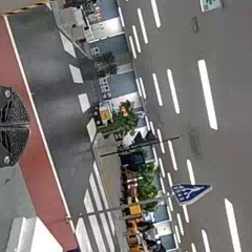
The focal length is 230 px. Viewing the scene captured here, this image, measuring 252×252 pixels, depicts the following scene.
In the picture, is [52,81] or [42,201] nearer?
[42,201]

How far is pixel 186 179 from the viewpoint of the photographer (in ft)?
26.70

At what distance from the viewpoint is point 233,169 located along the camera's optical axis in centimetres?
405.9

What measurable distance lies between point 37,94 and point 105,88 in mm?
8902

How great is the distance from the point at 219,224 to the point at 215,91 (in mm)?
3463

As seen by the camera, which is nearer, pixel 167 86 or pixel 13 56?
pixel 13 56

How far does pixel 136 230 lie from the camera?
9.21 metres

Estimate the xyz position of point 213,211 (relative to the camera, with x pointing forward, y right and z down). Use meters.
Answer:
(5.881, 2.171, 2.138)

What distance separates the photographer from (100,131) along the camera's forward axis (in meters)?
8.96

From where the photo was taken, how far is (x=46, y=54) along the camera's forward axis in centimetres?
446.1

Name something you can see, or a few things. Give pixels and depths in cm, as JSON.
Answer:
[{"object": "blue sign", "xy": [181, 189], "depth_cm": 321.8}]

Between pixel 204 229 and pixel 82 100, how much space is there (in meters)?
5.65

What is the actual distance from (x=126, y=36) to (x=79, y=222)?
9.98 meters

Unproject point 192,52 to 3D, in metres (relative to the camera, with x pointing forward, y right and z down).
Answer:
(4.488, 1.269, -1.425)

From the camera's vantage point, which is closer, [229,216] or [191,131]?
[229,216]

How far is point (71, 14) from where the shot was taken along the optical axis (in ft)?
22.26

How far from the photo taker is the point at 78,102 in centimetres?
651.3

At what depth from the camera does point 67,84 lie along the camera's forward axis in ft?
18.82
